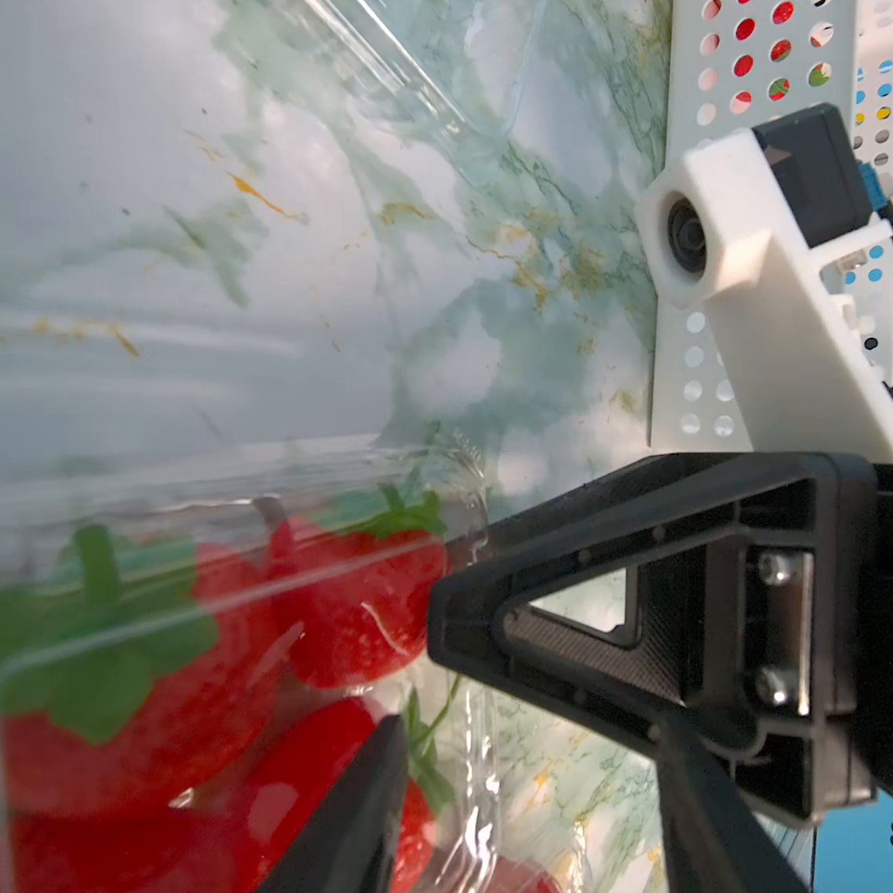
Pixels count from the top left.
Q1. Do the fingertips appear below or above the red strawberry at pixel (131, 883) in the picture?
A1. above

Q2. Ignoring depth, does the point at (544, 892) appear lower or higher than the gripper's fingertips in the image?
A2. lower

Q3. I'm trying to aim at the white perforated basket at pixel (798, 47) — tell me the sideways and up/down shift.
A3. right: 114 mm and up: 126 mm

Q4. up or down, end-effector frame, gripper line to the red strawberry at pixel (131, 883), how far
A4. down: 6 mm

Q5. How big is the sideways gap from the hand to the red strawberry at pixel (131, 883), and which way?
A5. left: 61 mm

